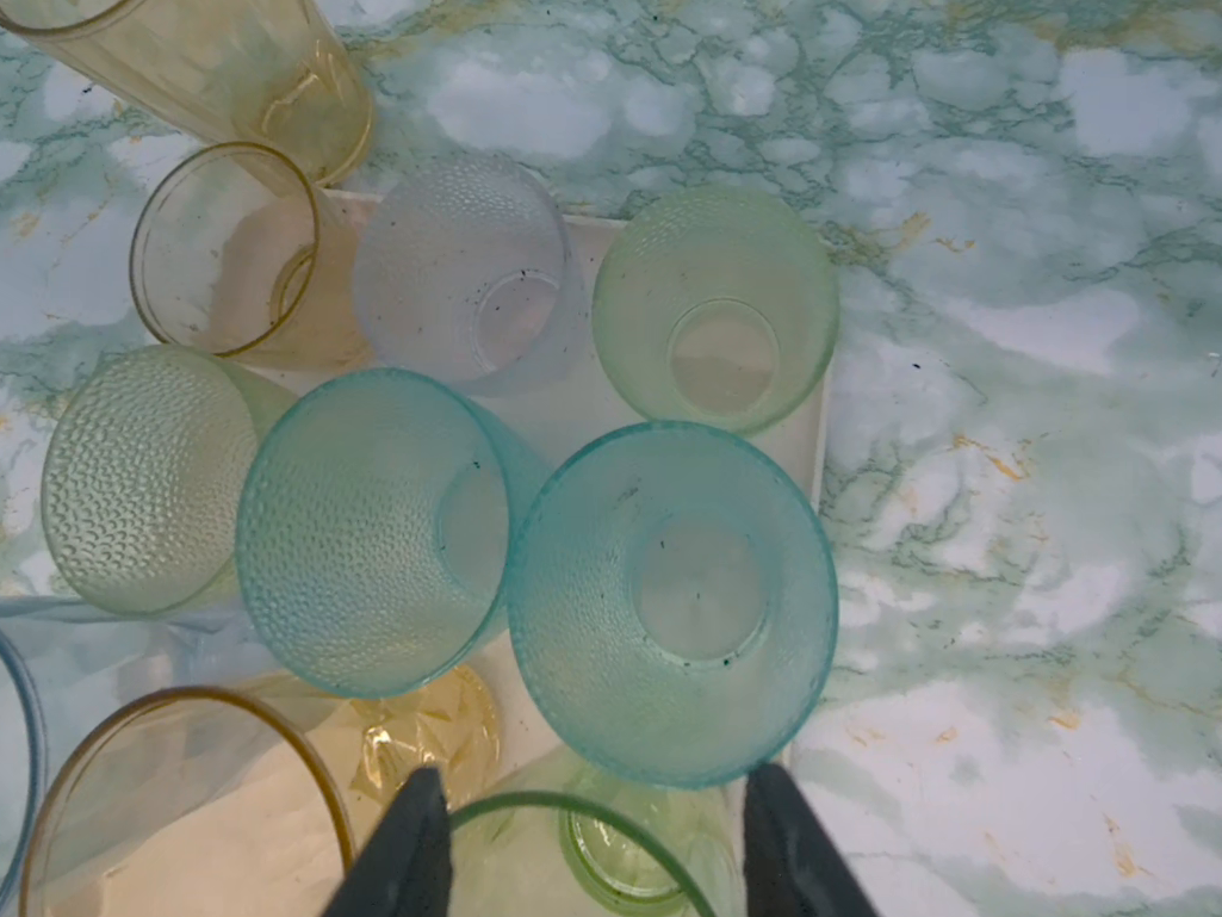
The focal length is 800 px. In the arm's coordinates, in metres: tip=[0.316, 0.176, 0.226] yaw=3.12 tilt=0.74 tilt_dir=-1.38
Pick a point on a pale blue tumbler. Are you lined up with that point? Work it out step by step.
Pale blue tumbler: pixel (675, 583)
Going straight down, the gripper lands at: (658, 686)
Offset right in the picture ≈ 0.005 m
Offset up in the picture ≈ 0.022 m
Picture right, in the arm's axes = (cos(yaw), sin(yaw)) = (cos(3.12), sin(3.12)) = (-1.000, 0.022)
Picture up, in the arm's axes = (-sin(yaw), cos(yaw)) = (-0.022, -1.000)
Move = offset right · picture right + offset up · picture up = 0.005 · (-1.000, 0.022) + 0.022 · (-0.022, -1.000) = (-0.005, -0.022) m
Goal = tip + move = (0.316, 0.176) + (-0.005, -0.022) = (0.311, 0.154) m
Length of the move = √((-0.005)² + (-0.022)²) = 0.023 m
Lined up (within 0.02 m)? 0.023 ≥ 0.02, so no
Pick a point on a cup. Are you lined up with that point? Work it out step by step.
Cup: pixel (714, 295)
Going straight down, the gripper lands at: (658, 686)
Offset right in the picture ≈ 0.016 m
Offset up in the picture ≈ 0.099 m
Picture right, in the arm's axes = (cos(yaw), sin(yaw)) = (cos(3.12), sin(3.12)) = (-1.000, 0.022)
Picture up, in the arm's axes = (-sin(yaw), cos(yaw)) = (-0.022, -1.000)
Move = offset right · picture right + offset up · picture up = 0.016 · (-1.000, 0.022) + 0.099 · (-0.022, -1.000) = (-0.018, -0.099) m
Goal = tip + move = (0.316, 0.176) + (-0.018, -0.099) = (0.298, 0.077) m
Length of the move = √((-0.018)² + (-0.099)²) = 0.101 m
Lined up (within 0.02 m)? 0.101 ≥ 0.02, so no
